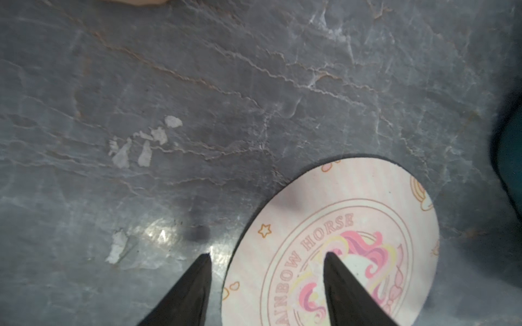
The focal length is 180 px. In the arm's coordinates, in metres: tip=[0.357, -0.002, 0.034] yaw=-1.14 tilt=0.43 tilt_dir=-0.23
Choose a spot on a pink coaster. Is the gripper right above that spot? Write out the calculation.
Pink coaster: pixel (356, 209)
Spot straight below the gripper: (254, 242)
Offset right in the image ≈ 0.073 m
Offset up in the image ≈ 0.014 m
Image right, in the arm's axes = (cos(yaw), sin(yaw)) = (cos(-1.14), sin(-1.14)) = (0.418, -0.909)
Image up, in the arm's axes = (-sin(yaw), cos(yaw)) = (0.909, 0.418)
Move = offset right * image right + offset up * image up = 0.073 * (0.418, -0.909) + 0.014 * (0.909, 0.418) = (0.043, -0.061) m
Target = tip + move = (0.357, -0.002) + (0.043, -0.061) = (0.400, -0.063) m
Distance to move = sqrt(0.043^2 + (-0.061)^2) = 0.075 m
Lined up (within 0.02 m)? 0.075 >= 0.02, so no
